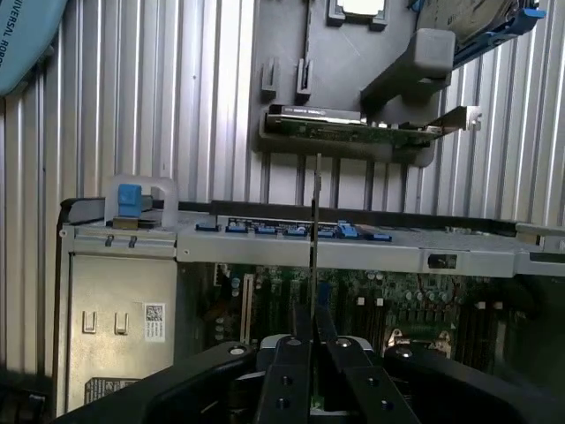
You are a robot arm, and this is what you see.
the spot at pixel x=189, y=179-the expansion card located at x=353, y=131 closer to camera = expansion card located at x=353, y=131
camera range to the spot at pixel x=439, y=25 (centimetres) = 33
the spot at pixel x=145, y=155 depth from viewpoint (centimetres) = 37
